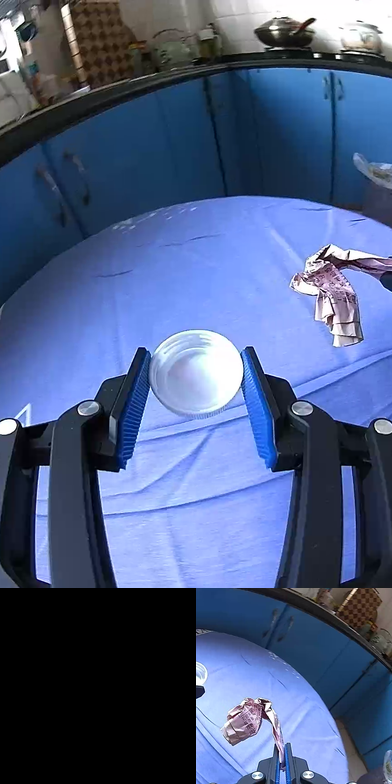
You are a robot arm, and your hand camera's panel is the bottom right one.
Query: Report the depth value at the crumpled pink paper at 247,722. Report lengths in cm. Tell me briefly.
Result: The depth of the crumpled pink paper at 247,722 is 11.6 centimeters.
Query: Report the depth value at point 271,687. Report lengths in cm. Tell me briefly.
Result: The depth of point 271,687 is 29.3 centimeters.
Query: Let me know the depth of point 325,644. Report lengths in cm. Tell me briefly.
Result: The depth of point 325,644 is 62.5 centimeters.
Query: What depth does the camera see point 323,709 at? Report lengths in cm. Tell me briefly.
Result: The depth of point 323,709 is 32.9 centimeters.
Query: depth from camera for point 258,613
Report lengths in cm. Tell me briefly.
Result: The distance between the lens and point 258,613 is 41.4 centimeters.
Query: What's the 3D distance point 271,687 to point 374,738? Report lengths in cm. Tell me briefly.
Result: The estimated distance from point 374,738 to point 271,687 is 122.3 centimeters.
